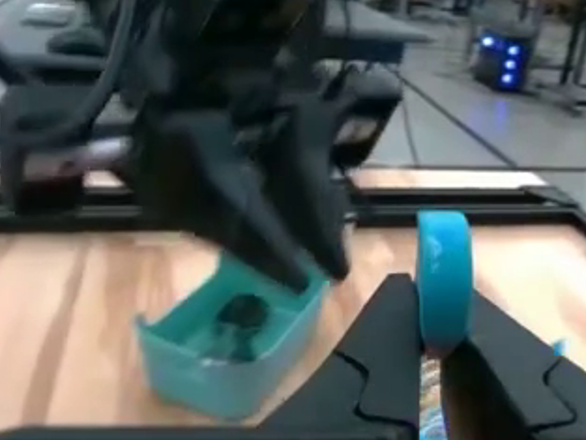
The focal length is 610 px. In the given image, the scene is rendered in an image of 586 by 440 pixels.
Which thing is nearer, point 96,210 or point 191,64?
point 191,64

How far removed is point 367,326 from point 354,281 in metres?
0.533

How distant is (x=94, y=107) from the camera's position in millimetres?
232

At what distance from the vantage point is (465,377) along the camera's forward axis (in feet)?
0.254

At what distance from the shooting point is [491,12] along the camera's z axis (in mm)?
5238

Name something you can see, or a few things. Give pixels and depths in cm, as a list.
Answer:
- spatula (442,278): 8.2 cm

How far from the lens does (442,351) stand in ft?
0.277

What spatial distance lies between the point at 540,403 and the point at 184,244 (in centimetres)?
61.0

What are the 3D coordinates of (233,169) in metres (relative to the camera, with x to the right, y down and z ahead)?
(-0.023, -0.020, 0.248)

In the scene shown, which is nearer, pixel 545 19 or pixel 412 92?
pixel 412 92

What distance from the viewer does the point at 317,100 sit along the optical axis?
11.35 inches

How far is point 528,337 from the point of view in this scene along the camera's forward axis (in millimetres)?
77

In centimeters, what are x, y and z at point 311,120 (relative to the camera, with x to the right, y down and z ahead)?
(0.9, -4.4, 27.3)

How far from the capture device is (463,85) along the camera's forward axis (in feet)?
16.429

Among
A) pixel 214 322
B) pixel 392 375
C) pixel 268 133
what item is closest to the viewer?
pixel 392 375

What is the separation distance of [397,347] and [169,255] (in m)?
0.574

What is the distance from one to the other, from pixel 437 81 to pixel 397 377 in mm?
5207

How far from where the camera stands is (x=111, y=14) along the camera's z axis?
0.294 metres
